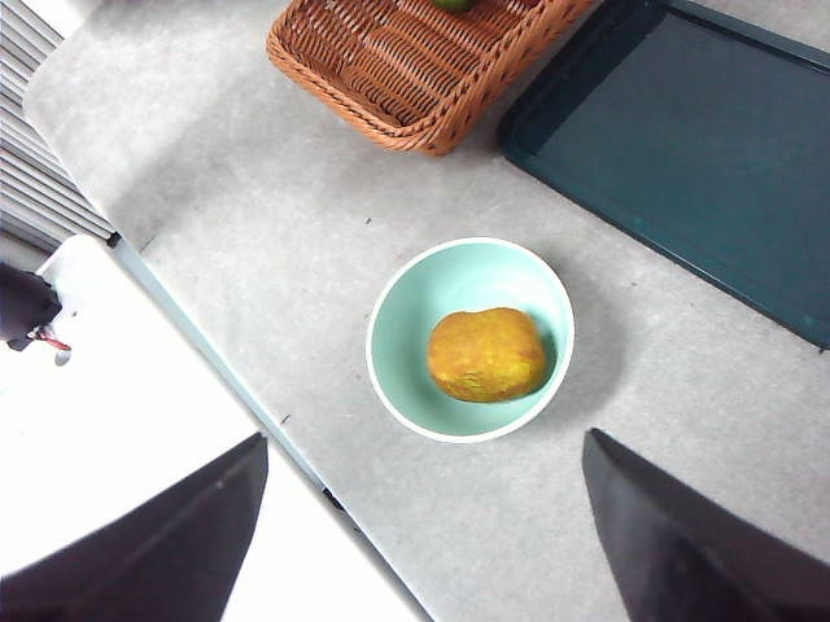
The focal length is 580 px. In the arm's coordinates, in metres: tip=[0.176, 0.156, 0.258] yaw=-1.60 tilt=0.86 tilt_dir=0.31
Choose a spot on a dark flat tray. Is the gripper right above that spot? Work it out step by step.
Dark flat tray: at (687, 143)
Spot straight below the gripper: (575, 531)
Offset right in the picture ≈ 0.094 m
Offset up in the picture ≈ 0.231 m
Picture right, in the arm's axes = (cos(yaw), sin(yaw)) = (cos(-1.60), sin(-1.60)) = (-0.029, -1.000)
Picture up, in the arm's axes = (-sin(yaw), cos(yaw)) = (1.000, -0.029)
Move = offset right × picture right + offset up × picture up = 0.094 × (-0.029, -1.000) + 0.231 × (1.000, -0.029) = (0.228, -0.101) m
New position = tip + move = (0.176, 0.156) + (0.228, -0.101) = (0.404, 0.055) m
Length of the move = √(0.228² + (-0.101)²) = 0.249 m
Lined up (within 0.02 m)? 0.249 ≥ 0.02, so no
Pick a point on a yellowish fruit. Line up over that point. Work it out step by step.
Yellowish fruit: at (486, 354)
Spot straight below the gripper: (575, 531)
Offset right in the picture ≈ -0.034 m
Offset up in the picture ≈ 0.090 m
Picture right, in the arm's axes = (cos(yaw), sin(yaw)) = (cos(-1.60), sin(-1.60)) = (-0.029, -1.000)
Picture up, in the arm's axes = (-sin(yaw), cos(yaw)) = (1.000, -0.029)
Move = offset right × picture right + offset up × picture up = -0.034 × (-0.029, -1.000) + 0.090 × (1.000, -0.029) = (0.091, 0.031) m
New position = tip + move = (0.176, 0.156) + (0.091, 0.031) = (0.267, 0.187) m
Length of the move = √(0.091² + 0.031²) = 0.096 m
Lined up before moving (within 0.02 m)? 0.096 ≥ 0.02, so no
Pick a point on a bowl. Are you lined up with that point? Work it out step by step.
Bowl: at (389, 324)
Spot straight below the gripper: (575, 531)
Offset right in the picture ≈ -0.090 m
Offset up in the picture ≈ 0.112 m
Picture right, in the arm's axes = (cos(yaw), sin(yaw)) = (cos(-1.60), sin(-1.60)) = (-0.029, -1.000)
Picture up, in the arm's axes = (-sin(yaw), cos(yaw)) = (1.000, -0.029)
Move = offset right × picture right + offset up × picture up = -0.090 × (-0.029, -1.000) + 0.112 × (1.000, -0.029) = (0.115, 0.087) m
New position = tip + move = (0.176, 0.156) + (0.115, 0.087) = (0.291, 0.243) m
Length of the move = √(0.115² + 0.087²) = 0.144 m
Lined up (within 0.02 m)? 0.144 ≥ 0.02, so no
